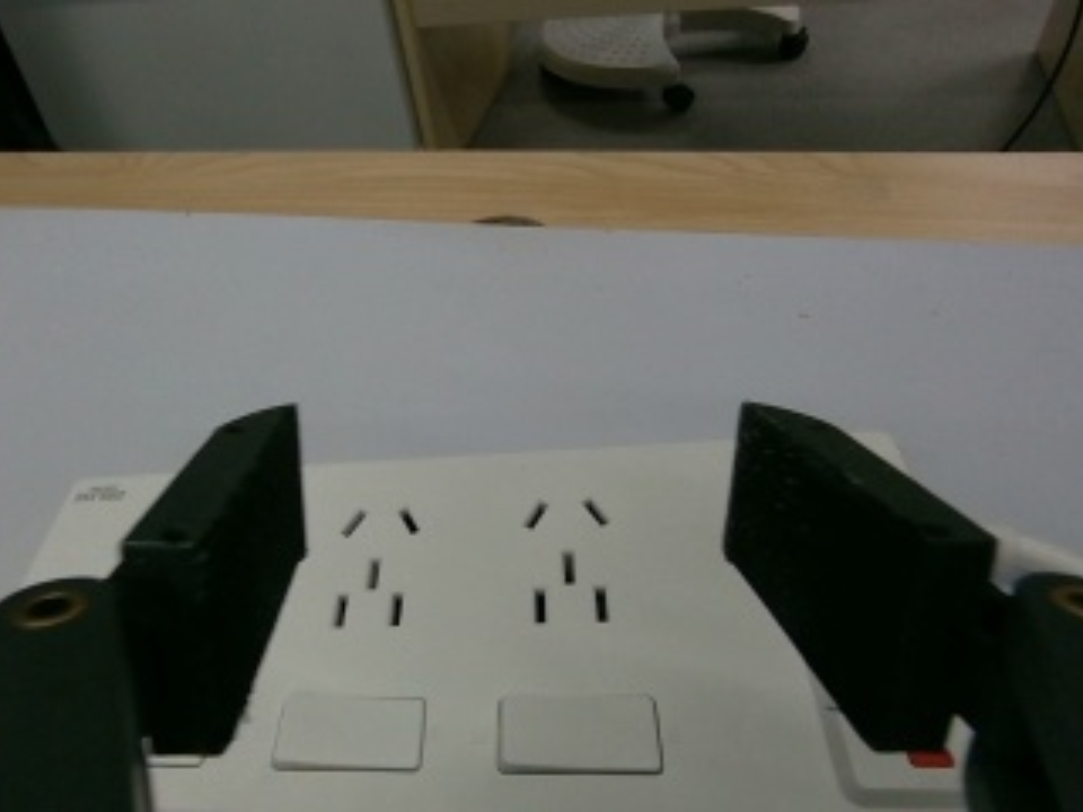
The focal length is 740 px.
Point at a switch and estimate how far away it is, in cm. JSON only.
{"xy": [566, 735], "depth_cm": 13.6}
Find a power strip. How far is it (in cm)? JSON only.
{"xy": [529, 658], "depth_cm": 14.8}
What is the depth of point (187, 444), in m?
0.243
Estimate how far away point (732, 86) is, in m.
1.623
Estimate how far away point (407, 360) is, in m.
0.254
